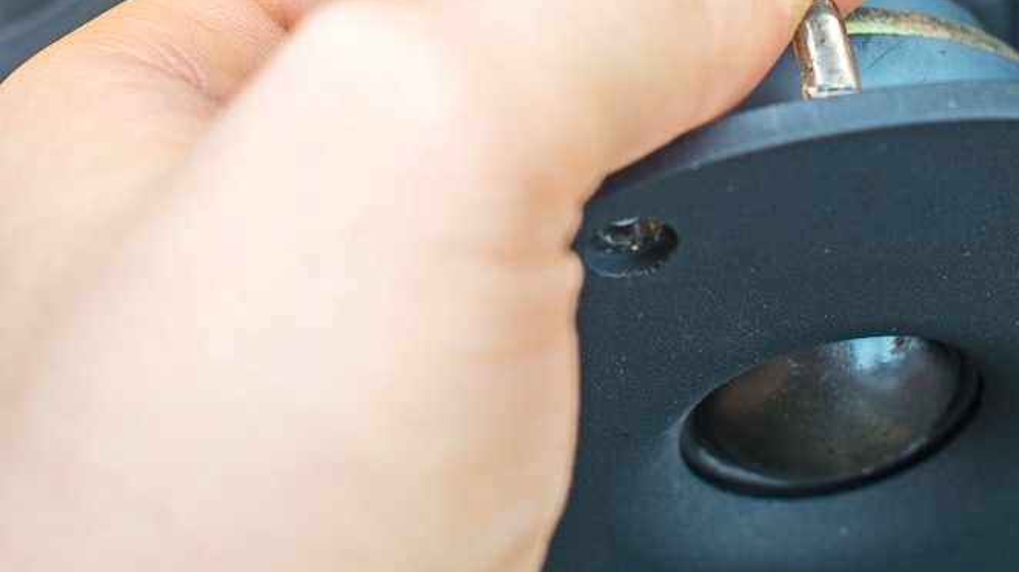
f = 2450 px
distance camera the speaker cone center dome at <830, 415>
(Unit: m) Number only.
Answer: 0.207
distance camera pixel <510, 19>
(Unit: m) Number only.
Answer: 0.166
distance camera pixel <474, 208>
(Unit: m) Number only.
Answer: 0.163
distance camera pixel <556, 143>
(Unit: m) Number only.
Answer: 0.165
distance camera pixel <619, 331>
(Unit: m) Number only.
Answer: 0.187
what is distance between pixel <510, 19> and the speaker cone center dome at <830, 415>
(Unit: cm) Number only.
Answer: 5.8
